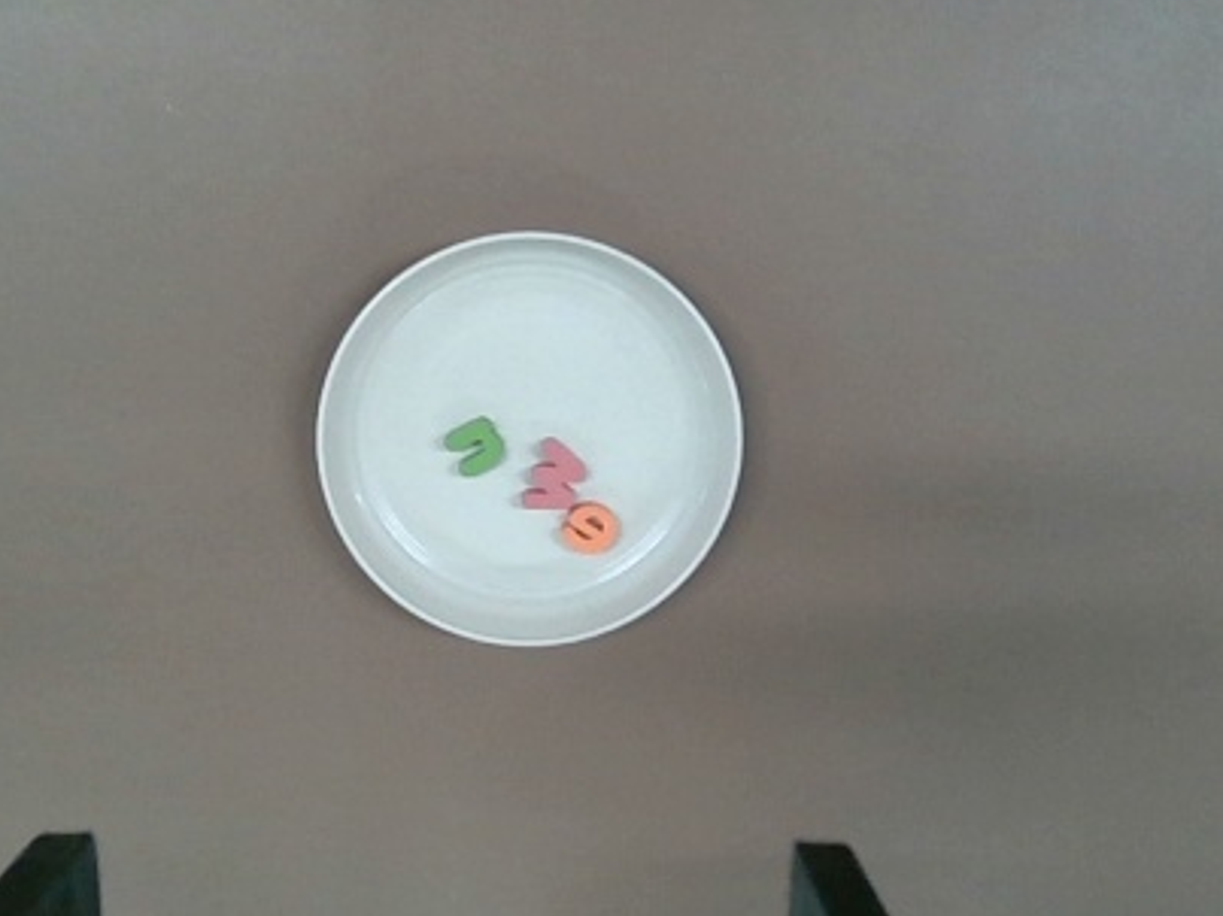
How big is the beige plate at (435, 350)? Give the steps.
Actual size: about 20.0 cm
Edges: (317, 441), (745, 441)
Size in the image = 745 - 317 = 428 px
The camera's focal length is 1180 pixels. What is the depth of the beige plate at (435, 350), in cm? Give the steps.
Distance = focal length * actual size / size in the image = 1180 * 20.0 / 428 = 55.1 cm
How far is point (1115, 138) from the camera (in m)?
0.546
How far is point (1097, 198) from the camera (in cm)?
55.2
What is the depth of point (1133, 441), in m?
0.577
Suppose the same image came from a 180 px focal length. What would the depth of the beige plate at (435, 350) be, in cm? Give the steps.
Distance = focal length * actual size / size in the image = 180 * 20.0 / 428 = 8.4 cm
